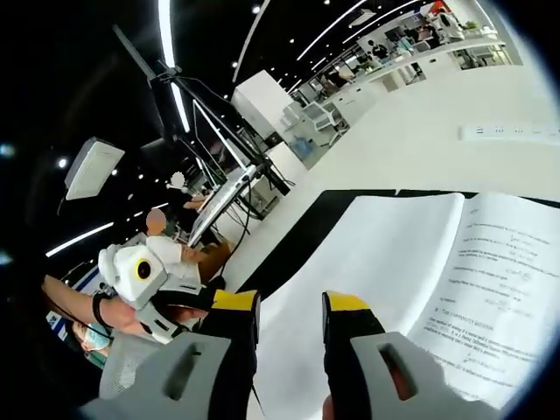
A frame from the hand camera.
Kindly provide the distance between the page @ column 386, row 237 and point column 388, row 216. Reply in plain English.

My estimate is 36 millimeters.

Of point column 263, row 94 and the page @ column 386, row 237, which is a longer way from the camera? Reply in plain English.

Point column 263, row 94 lies farther out.

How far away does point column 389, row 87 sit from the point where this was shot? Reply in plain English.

Looks like 1961 millimeters.

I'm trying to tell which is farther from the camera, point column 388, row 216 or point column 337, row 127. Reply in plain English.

The more distant is point column 337, row 127.

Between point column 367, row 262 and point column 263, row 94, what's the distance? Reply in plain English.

It's about 4723 millimeters.

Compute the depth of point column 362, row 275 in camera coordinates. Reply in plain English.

Roughly 185 millimeters.

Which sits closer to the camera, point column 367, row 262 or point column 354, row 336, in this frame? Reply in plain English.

It looks like point column 354, row 336 is nearer.

